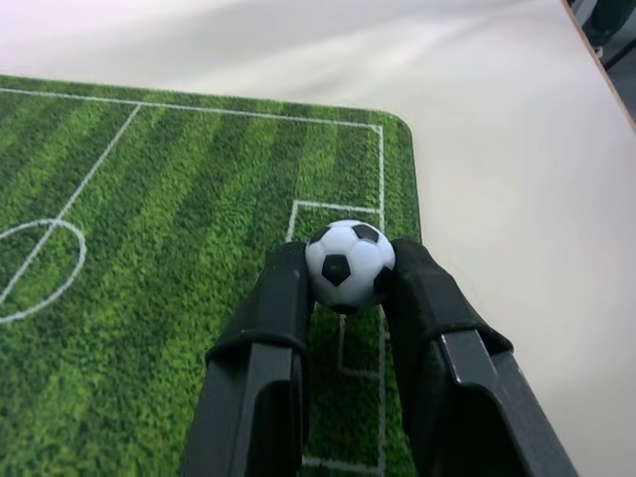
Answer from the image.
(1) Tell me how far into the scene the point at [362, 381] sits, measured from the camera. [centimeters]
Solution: 9.5 centimeters.
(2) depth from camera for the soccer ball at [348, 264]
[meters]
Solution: 0.085 meters.
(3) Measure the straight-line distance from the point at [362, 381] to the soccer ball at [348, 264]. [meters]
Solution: 0.031 meters.
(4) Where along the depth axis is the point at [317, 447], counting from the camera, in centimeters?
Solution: 8.6 centimeters.
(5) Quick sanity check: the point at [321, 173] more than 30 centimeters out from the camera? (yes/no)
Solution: No.
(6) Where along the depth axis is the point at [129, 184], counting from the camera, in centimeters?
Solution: 14.1 centimeters.
